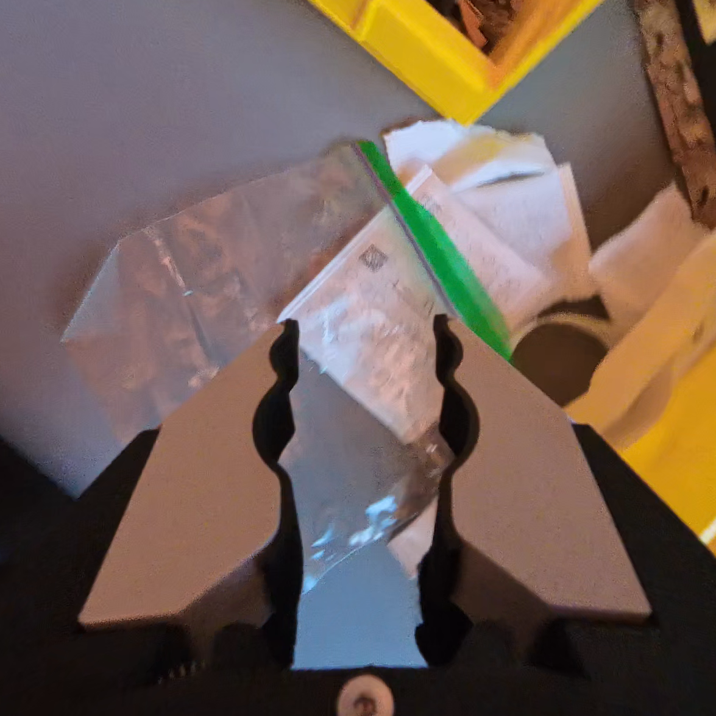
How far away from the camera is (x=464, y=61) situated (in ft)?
0.689

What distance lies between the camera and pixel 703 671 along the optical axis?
5.5 cm

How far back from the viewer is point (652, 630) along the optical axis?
0.194 feet

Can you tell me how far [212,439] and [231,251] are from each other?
0.472 ft

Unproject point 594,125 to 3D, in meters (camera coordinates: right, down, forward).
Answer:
(0.142, -0.139, 0.292)

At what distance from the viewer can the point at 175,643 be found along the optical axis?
62 millimetres

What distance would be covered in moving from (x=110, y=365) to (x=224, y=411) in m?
0.130

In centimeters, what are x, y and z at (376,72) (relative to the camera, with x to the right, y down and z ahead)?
(1.0, -14.7, 25.6)

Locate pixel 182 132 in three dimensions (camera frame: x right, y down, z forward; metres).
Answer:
(-0.078, -0.100, 0.225)

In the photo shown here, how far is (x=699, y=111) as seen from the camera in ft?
0.940

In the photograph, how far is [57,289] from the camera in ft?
0.665

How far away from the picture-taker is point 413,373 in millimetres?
228

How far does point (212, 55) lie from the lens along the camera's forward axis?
233mm

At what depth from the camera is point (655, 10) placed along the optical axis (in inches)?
11.79
